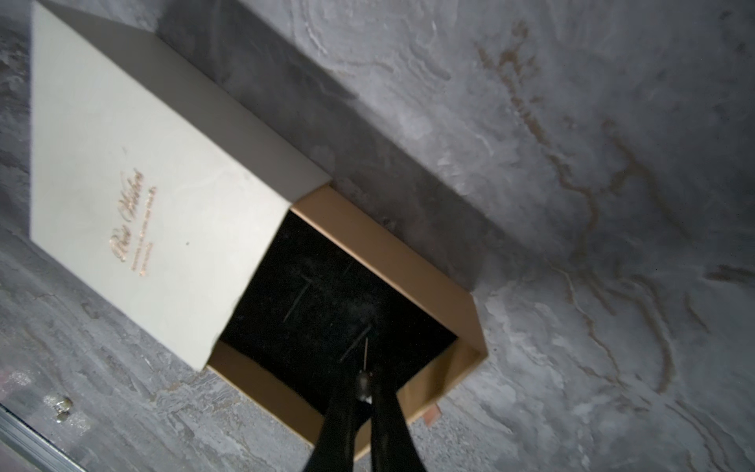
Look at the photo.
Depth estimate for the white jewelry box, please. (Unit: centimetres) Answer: around 8.5 centimeters
